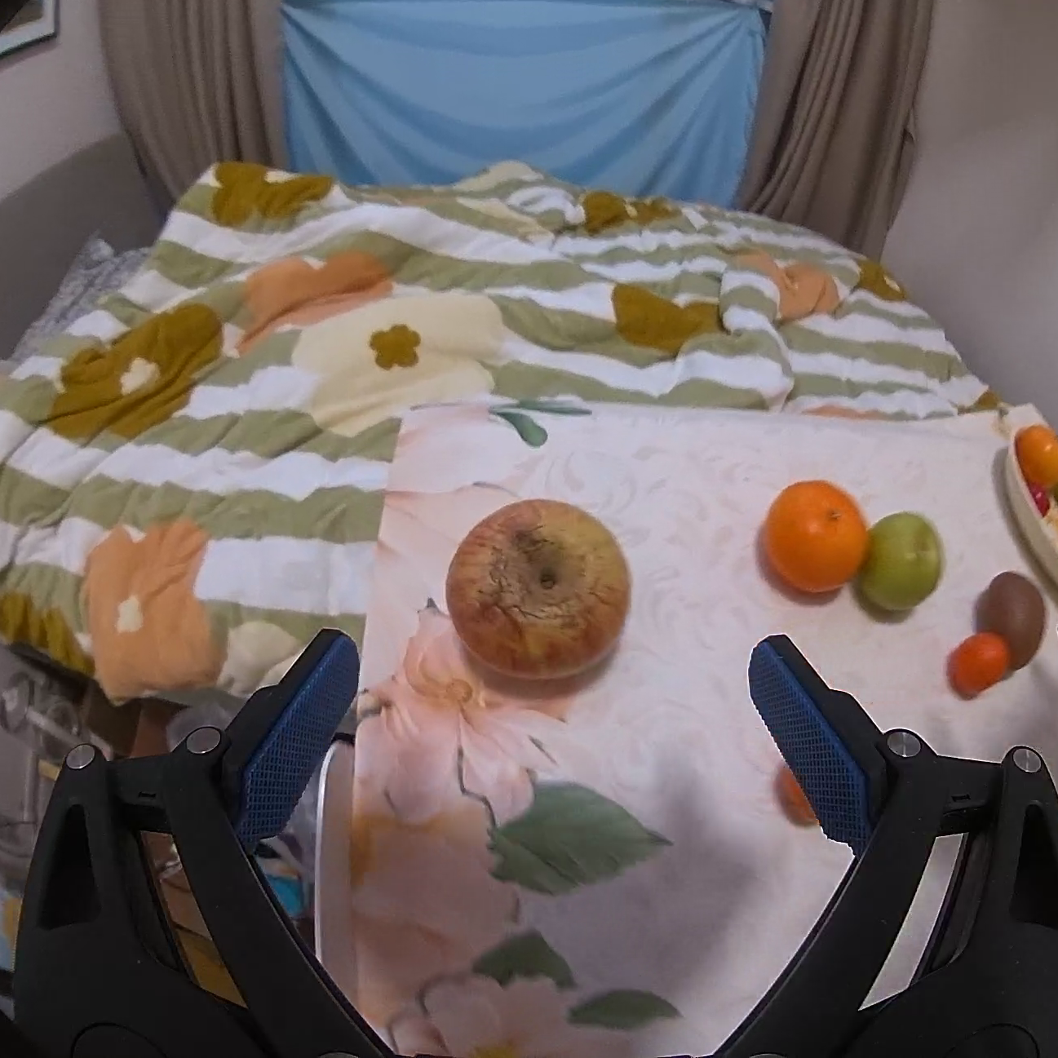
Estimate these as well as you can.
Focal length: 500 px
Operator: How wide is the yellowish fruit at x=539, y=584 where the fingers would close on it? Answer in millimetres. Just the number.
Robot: 68
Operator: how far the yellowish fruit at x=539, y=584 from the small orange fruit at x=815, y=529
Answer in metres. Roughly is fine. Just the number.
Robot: 0.14
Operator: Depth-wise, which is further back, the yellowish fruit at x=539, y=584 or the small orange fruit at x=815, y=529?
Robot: small orange fruit
